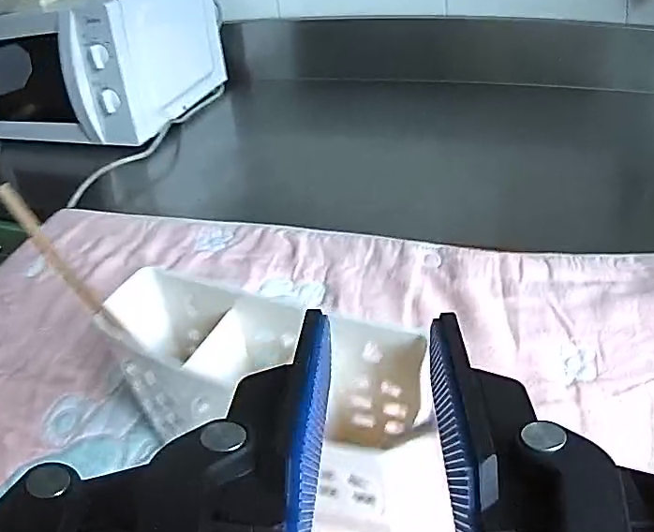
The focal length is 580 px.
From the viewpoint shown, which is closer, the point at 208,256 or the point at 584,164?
the point at 208,256

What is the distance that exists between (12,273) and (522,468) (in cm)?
68.6

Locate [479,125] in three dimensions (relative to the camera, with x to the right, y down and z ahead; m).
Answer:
(0.231, -0.212, 0.837)

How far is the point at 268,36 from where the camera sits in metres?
1.07

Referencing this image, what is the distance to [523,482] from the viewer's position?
0.08m

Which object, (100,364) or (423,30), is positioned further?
(423,30)

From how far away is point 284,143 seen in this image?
852mm

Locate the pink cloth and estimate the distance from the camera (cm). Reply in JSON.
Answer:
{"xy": [563, 298], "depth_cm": 49.7}

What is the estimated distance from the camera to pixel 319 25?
1021mm

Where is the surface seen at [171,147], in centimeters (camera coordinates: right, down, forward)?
(-25.0, -18.4, 88.7)

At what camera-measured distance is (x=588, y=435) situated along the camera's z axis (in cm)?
37.8

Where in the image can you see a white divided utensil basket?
[188, 345]

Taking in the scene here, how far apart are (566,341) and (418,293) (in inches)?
5.69

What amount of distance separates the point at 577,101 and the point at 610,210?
1.141ft

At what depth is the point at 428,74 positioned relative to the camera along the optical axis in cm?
100.8

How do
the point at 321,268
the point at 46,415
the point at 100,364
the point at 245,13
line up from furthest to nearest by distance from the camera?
the point at 245,13
the point at 321,268
the point at 100,364
the point at 46,415

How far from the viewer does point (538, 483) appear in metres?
0.07

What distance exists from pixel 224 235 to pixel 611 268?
41.5 centimetres

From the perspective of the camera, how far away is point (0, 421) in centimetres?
44.7
